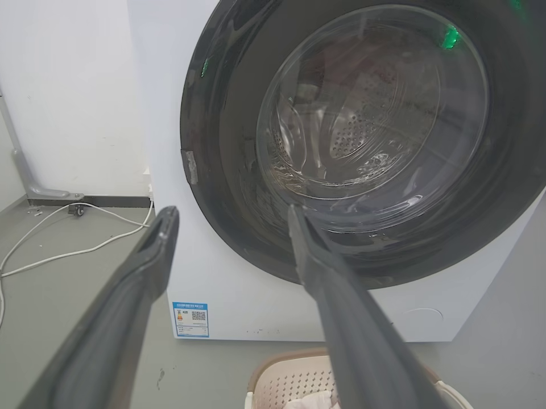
1. From where this photo was taken, how far away is point [239, 18] (cm)? No need to be exact.
29cm
2. distance camera point [425, 180]
Answer in cm. No need to be exact.
45cm
3. How much distance lies between point [239, 18] and point [195, 370], point to point (cm)? No need to be exact.
63cm
4. Pick the nearer of point [473, 353] and point [175, 96].
Point [175, 96]
5. For this image, determine the depth of point [462, 43]. Answer in cm. No need to be exact.
34cm
6. How far is point [319, 188] away from point [425, 180] (cm)? No need to be exact.
16cm
7. please estimate depth for point [319, 188]
Answer in cm. No need to be exact.
48cm
8. What's the depth of point [195, 370] in this frame (cm)? No need to be exact.
58cm
